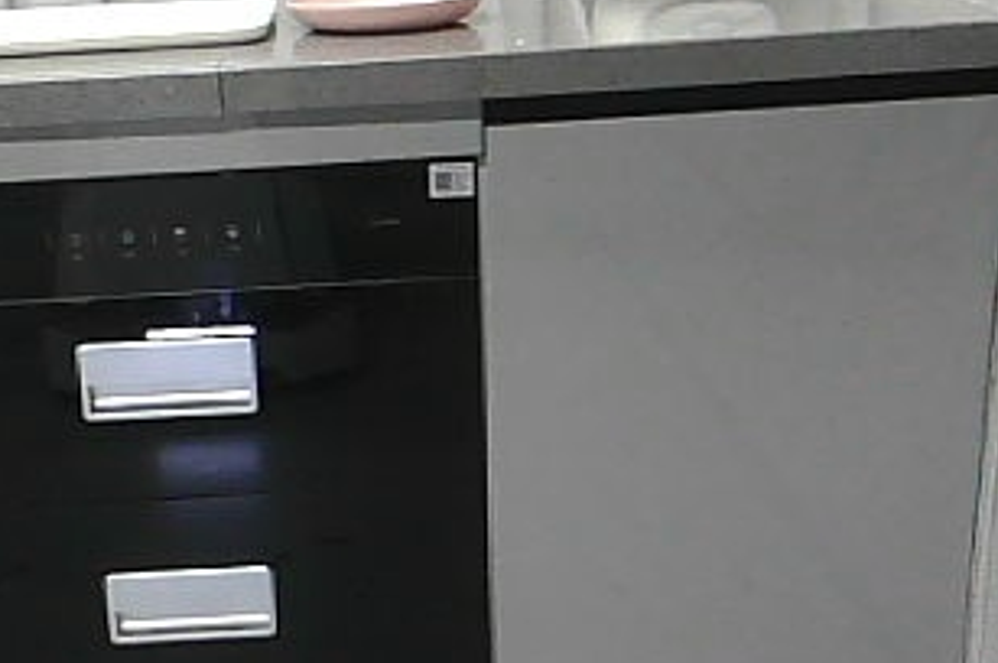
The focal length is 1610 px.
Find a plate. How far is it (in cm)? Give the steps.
Pixel: (430, 8)
Edges: (290, 6), (476, 6)
Apparent size = 476 - 290 = 186 px
True size ≈ 17.9 cm
Distance = focal length · true size / apparent size = 1610 · 17.9 / 186 = 154.9 cm
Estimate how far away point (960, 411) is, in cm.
151.7
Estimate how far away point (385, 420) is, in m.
1.53
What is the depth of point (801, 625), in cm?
160.9
